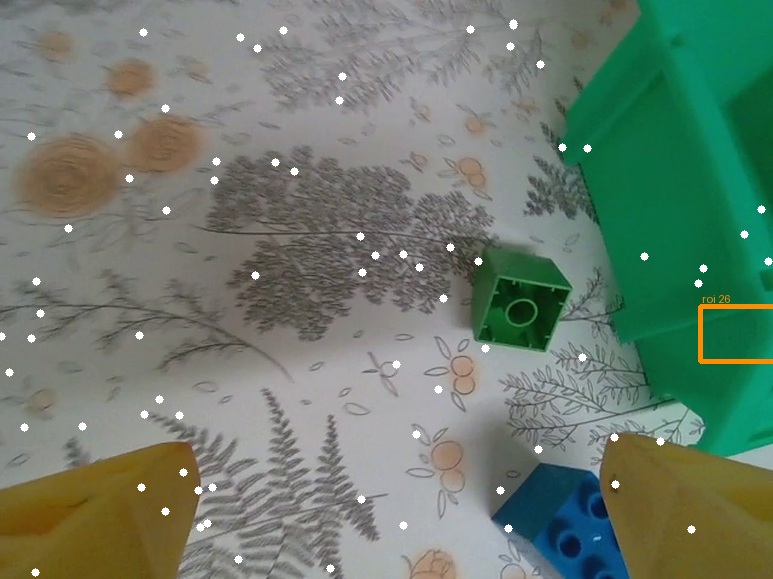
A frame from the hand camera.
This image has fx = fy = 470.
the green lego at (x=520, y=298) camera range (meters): 0.188
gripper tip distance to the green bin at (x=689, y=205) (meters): 0.146
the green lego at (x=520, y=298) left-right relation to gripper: right
